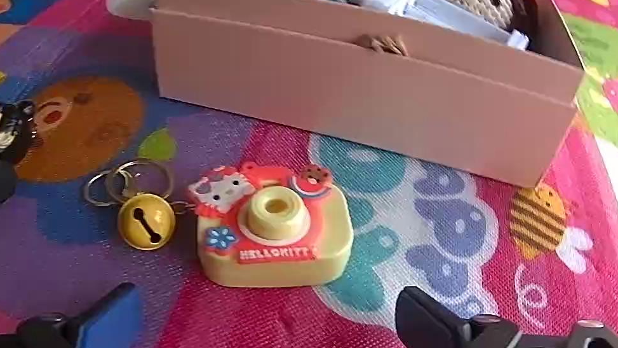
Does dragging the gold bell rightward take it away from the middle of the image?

No

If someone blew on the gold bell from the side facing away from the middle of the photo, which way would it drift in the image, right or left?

Right

